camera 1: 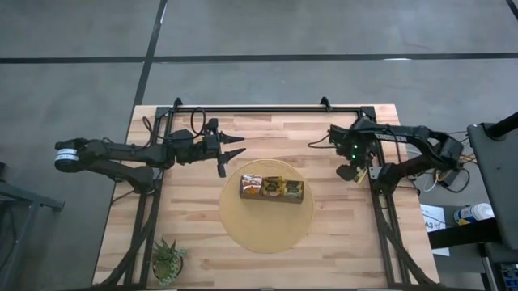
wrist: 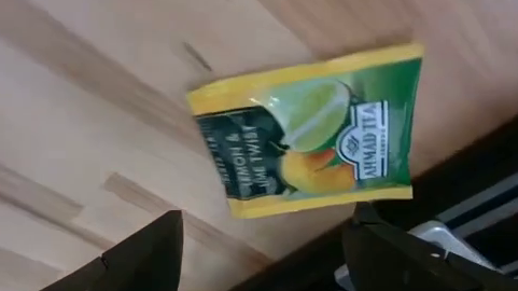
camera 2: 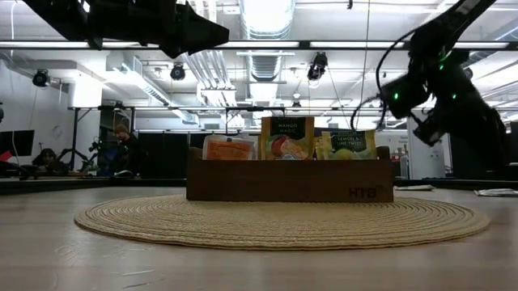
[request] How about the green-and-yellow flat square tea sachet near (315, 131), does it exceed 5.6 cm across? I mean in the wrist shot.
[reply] yes
